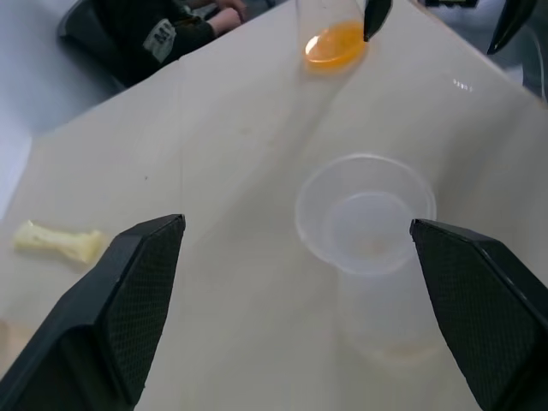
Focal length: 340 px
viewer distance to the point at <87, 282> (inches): 2.5
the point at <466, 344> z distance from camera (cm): 7.4
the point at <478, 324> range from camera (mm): 70
